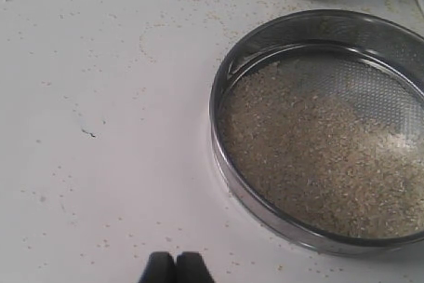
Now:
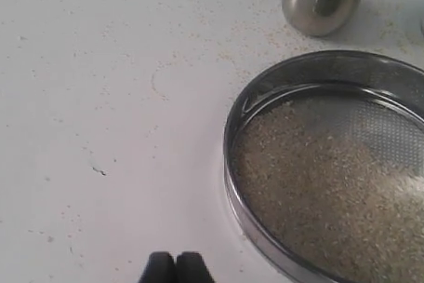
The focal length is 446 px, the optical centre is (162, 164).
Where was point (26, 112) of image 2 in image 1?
[14, 75]
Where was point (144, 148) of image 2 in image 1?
[133, 110]
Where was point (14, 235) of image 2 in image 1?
[7, 196]
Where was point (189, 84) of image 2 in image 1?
[177, 45]
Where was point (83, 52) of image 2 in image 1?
[70, 14]
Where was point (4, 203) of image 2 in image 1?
out of view
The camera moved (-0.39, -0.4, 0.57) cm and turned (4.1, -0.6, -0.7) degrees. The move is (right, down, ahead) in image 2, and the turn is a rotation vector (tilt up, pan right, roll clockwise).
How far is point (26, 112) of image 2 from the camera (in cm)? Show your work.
Same point in image 1: (14, 75)
Lens distortion: small
Without the rotation = (14, 75) rotated by (-4.1, 0.6, 0.7) degrees = (22, 106)
Shift in y = 106 - 112 = -6 px, too small to triangulate
Depth ≈ 30.2 cm
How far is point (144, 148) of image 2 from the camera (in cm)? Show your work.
Same point in image 1: (133, 110)
Lens distortion: small
Without the rotation = (133, 110) rotated by (-4.1, 0.6, 0.7) degrees = (138, 142)
Shift in x = 138 - 144 = -6 px, too small to triangulate
Depth ≈ 28.3 cm
